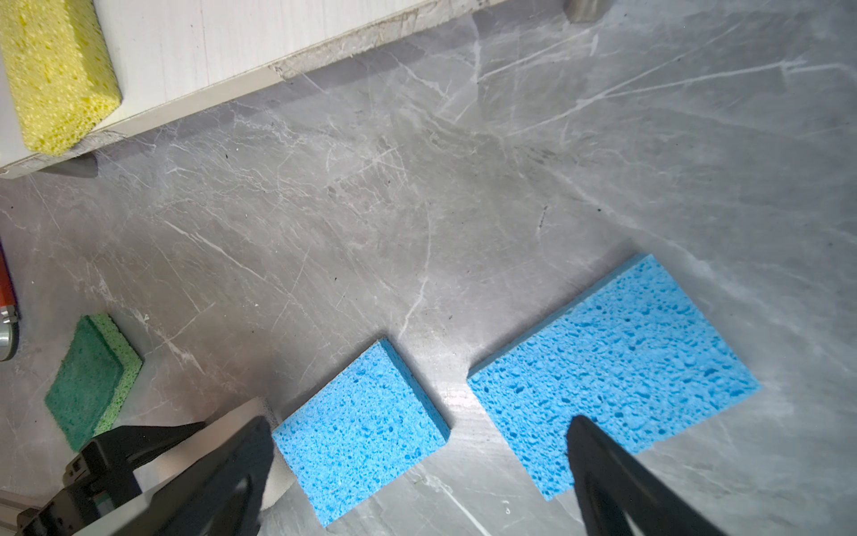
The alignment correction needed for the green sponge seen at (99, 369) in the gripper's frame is 0.305 m left and 0.124 m down.
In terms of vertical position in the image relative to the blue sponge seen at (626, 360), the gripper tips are further down.
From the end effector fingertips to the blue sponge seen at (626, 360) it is 0.130 m.
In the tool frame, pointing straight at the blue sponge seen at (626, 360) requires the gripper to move down.
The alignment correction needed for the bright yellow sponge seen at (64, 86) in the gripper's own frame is 0.229 m left and 0.096 m up.
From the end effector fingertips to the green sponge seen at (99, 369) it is 0.360 m.
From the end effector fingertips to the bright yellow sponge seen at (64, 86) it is 0.292 m.
